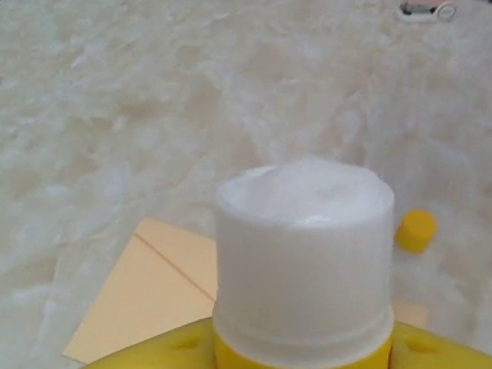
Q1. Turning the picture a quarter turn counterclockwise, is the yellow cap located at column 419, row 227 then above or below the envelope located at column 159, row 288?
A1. Above

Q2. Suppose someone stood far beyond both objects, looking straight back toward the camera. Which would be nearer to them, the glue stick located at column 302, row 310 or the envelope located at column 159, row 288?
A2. The envelope

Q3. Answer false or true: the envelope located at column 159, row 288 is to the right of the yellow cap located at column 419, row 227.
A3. False

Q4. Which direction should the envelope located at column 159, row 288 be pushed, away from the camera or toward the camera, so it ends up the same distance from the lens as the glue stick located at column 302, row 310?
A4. Toward the camera

